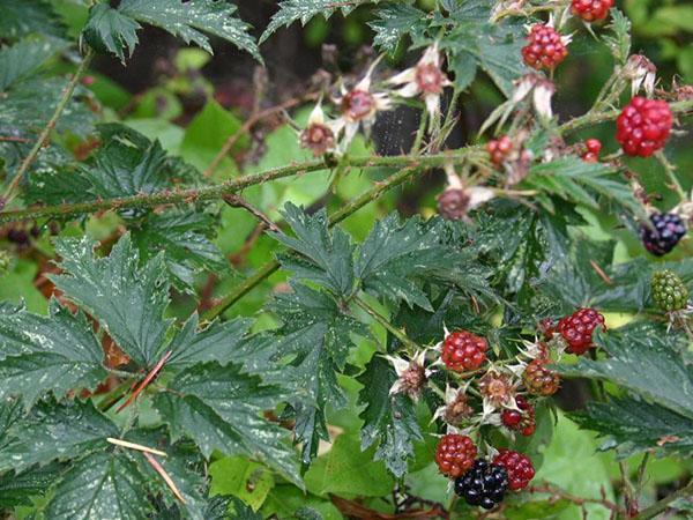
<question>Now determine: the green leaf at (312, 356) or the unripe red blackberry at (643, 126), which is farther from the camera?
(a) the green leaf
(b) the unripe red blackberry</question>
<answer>(a) the green leaf</answer>
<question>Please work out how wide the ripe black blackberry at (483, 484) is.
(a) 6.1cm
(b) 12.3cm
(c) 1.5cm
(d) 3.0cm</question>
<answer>(c) 1.5cm</answer>
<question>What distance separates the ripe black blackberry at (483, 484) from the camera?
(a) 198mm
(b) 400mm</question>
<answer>(b) 400mm</answer>
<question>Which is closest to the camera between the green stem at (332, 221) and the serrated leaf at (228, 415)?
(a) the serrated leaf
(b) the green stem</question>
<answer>(a) the serrated leaf</answer>
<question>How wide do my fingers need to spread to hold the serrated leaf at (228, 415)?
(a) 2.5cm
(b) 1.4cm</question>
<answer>(a) 2.5cm</answer>
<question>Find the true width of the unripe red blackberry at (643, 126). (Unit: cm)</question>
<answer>1.6cm</answer>
